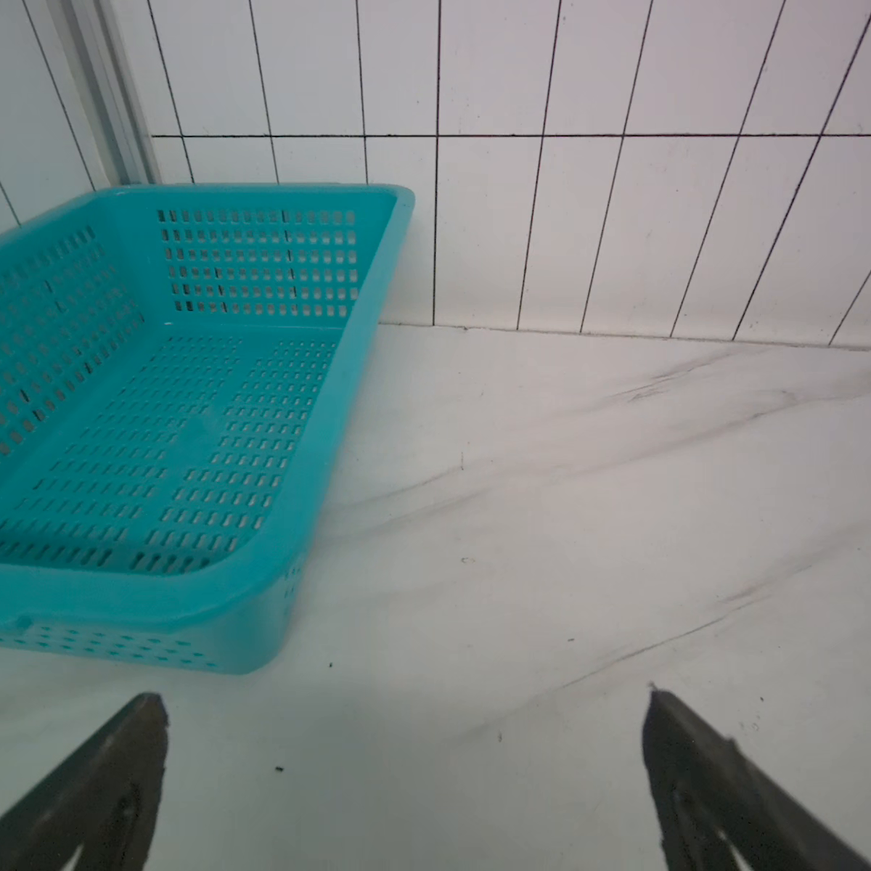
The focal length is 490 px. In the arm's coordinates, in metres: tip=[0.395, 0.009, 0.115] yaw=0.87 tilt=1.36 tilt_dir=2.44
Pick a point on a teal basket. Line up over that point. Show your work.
Teal basket: at (28, 461)
Spot straight below the gripper: (390, 862)
Error right in the picture ≈ -0.223 m
Error up in the picture ≈ 0.188 m
Picture right, in the arm's axes = (cos(yaw), sin(yaw)) = (cos(0.87), sin(0.87)) = (0.645, 0.764)
Picture up, in the arm's axes = (-sin(yaw), cos(yaw)) = (-0.764, 0.645)
Move = error right × picture right + error up × picture up = -0.223 × (0.645, 0.764) + 0.188 × (-0.764, 0.645) = (-0.287, -0.049) m
New position = tip + move = (0.395, 0.009) + (-0.287, -0.049) = (0.108, -0.040) m
Length of the move = √((-0.287)² + (-0.049)²) = 0.291 m
Lined up already (within 0.02 m)? 0.291 ≥ 0.02, so no
